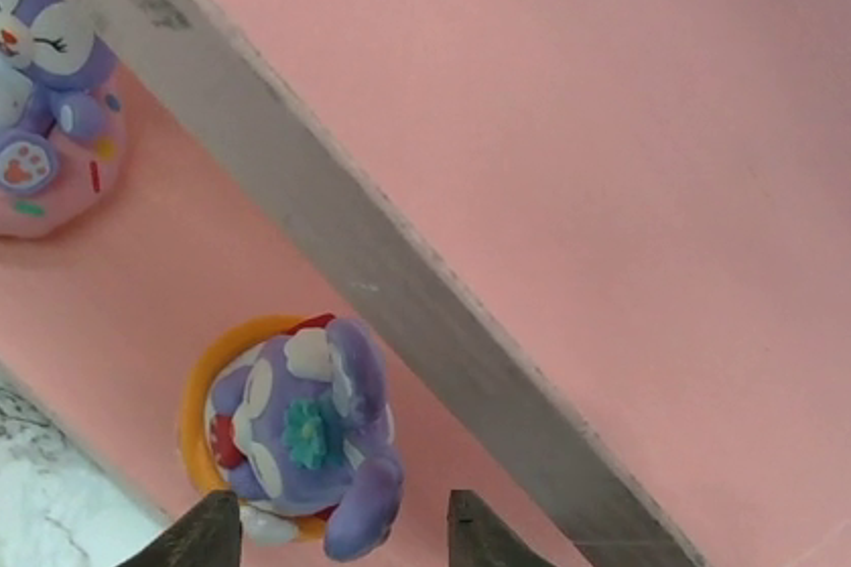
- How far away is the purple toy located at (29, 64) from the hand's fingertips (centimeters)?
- 12.2 cm
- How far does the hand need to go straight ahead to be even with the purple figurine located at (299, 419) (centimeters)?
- 1.5 cm
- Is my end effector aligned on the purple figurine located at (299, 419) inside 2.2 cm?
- yes
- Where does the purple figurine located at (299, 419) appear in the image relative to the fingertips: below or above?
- above
